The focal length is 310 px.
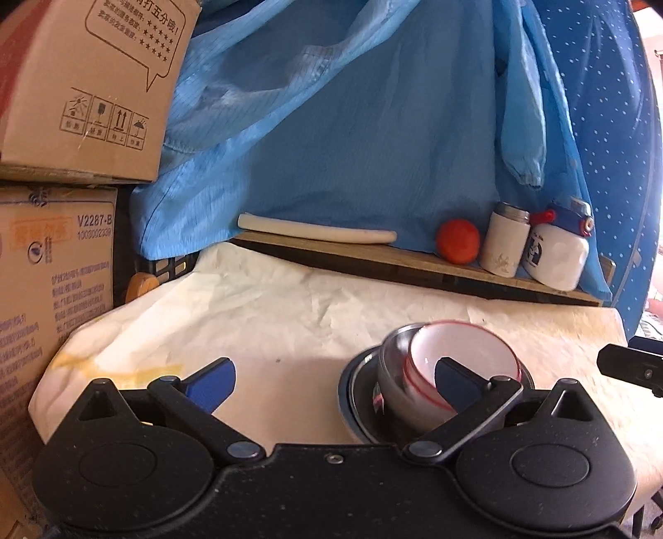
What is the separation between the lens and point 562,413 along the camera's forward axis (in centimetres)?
7.6

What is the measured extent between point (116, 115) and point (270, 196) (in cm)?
29.4

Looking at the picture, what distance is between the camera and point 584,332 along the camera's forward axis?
0.397 metres

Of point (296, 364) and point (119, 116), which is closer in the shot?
point (119, 116)

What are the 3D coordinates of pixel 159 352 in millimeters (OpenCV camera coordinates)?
(-149, 56, 230)

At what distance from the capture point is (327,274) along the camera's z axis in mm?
460

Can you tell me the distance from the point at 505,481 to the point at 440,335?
0.632ft

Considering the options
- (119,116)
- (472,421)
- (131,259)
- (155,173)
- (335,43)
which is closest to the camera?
(472,421)

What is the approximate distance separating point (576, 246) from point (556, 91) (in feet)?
0.866

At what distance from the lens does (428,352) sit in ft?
0.707

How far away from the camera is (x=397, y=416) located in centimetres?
18.7

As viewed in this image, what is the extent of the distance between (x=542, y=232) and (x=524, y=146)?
0.154 m

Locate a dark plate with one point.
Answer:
[361,409]

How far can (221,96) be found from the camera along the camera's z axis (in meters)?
0.249

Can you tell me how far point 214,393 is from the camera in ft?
0.370

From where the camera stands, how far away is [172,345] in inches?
9.73

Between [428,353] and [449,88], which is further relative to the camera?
[449,88]

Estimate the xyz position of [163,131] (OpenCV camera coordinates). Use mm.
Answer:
(-150, -137, 218)
